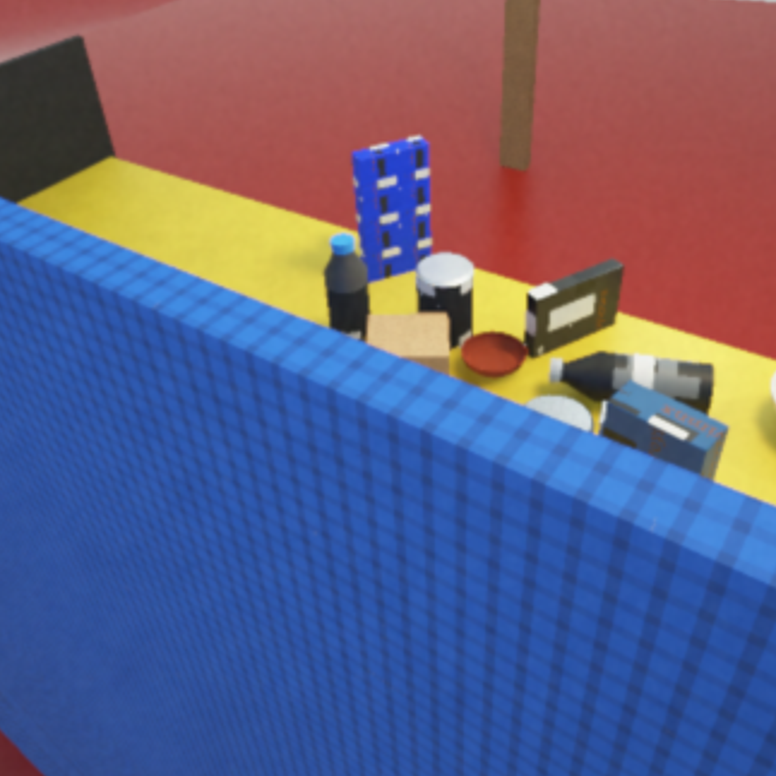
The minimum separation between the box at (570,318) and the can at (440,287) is 7 centimeters.
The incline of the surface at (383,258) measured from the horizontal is 90 deg.
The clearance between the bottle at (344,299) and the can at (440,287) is 6 centimeters.
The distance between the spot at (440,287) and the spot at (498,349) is 12 centimeters.
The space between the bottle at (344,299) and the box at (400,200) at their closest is 10 centimeters.
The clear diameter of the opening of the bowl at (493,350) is 8 centimeters.
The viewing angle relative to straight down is 49 deg.
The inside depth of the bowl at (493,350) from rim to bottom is 2 centimeters.
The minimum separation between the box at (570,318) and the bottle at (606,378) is 5 centimeters.
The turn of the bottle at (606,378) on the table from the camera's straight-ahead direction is 73 deg.
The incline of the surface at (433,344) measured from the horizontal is 2 deg.
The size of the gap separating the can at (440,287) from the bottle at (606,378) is 12 centimeters.
